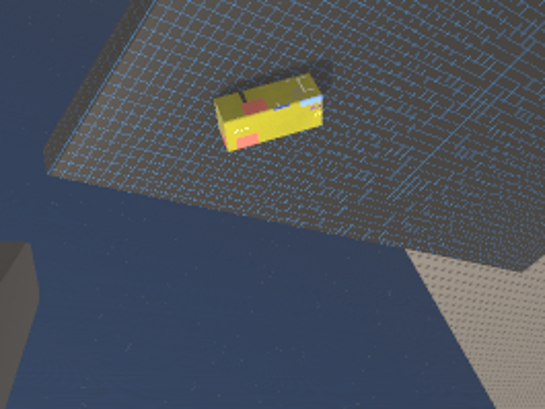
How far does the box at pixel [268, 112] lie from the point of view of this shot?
approximately 43.6cm
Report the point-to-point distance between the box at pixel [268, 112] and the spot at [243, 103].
approximately 1.8cm
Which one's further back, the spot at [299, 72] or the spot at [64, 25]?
the spot at [64, 25]
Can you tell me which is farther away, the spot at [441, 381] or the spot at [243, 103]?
the spot at [441, 381]
